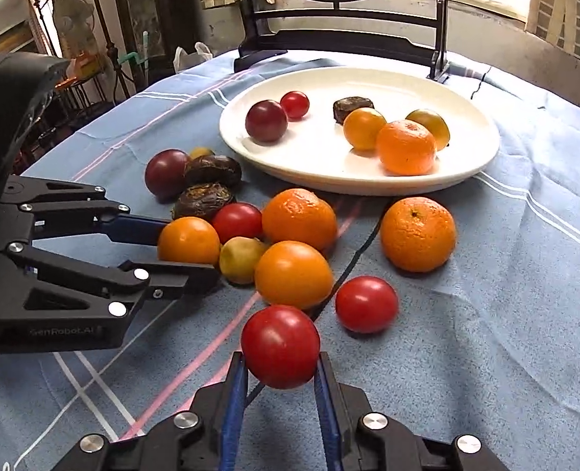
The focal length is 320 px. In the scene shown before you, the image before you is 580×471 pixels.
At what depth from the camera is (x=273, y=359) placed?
0.10 metres

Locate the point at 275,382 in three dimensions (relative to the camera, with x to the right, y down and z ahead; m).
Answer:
(-0.005, 0.052, 0.103)

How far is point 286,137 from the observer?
0.28 metres

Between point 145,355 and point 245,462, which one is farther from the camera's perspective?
point 145,355

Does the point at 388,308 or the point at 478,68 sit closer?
the point at 388,308

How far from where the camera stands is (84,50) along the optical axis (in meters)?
1.92

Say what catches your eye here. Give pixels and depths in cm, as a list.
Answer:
- tomato [281, 346]: 10.3 cm

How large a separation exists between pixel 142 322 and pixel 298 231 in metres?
0.10

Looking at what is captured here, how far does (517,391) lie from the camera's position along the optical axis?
10.9cm

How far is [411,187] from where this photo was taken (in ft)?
0.63

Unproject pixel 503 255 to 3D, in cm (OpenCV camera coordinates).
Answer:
(13.9, 0.8, 17.2)

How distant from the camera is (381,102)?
330 millimetres

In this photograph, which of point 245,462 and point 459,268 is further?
point 459,268

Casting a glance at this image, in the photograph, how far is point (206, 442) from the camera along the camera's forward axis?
64mm

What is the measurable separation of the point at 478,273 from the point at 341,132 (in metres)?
0.18

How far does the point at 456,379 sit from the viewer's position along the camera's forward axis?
11.8 cm

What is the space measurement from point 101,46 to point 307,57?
2161 mm

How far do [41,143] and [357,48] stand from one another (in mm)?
3535
